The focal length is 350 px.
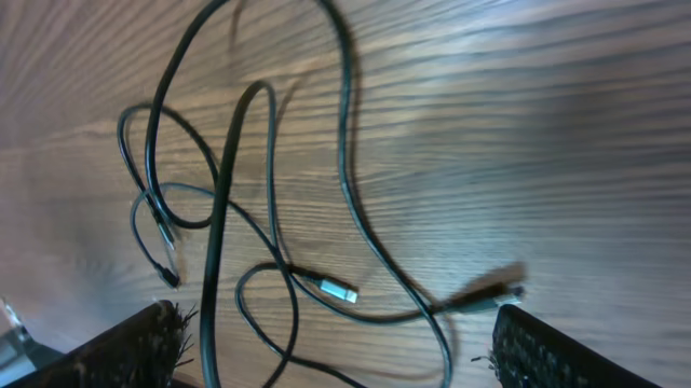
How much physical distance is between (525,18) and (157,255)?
15.44 inches

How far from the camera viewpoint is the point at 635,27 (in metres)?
0.13

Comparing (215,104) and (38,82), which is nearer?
(215,104)

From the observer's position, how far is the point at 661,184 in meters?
0.15

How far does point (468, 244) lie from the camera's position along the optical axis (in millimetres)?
203

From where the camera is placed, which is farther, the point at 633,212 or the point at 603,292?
the point at 603,292

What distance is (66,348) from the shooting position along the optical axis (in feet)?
2.42

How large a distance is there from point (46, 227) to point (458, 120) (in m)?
0.59

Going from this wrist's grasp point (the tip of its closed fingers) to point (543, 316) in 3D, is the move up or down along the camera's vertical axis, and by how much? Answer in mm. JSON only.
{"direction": "down", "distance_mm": 37}

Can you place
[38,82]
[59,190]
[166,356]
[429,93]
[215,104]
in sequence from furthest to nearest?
[59,190] > [38,82] > [215,104] > [429,93] > [166,356]

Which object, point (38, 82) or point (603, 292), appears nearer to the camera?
point (603, 292)

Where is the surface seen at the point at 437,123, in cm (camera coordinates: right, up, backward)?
(5.0, 3.6, -18.2)

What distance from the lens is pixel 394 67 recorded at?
0.18 meters

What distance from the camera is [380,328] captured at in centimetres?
26.5

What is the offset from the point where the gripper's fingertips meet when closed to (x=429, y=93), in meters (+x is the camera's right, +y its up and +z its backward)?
(0.044, 0.085, -0.083)

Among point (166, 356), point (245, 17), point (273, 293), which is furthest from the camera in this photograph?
point (273, 293)

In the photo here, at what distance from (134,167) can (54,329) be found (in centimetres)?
63.5

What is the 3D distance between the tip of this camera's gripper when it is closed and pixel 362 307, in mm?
180

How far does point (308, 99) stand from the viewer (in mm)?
213

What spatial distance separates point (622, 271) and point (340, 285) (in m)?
0.17

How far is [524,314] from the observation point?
0.274ft

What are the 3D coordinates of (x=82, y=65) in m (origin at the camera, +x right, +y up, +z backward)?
(-0.227, 0.111, -0.303)

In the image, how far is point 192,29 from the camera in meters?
0.23

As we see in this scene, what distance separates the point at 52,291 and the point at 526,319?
0.79 metres

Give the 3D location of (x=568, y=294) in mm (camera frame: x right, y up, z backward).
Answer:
(122, -55, -187)

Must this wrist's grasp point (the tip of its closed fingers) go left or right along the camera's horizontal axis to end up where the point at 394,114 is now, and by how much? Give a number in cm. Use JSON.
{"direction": "right", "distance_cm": 2.9}

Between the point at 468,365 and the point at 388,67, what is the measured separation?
20.5 cm
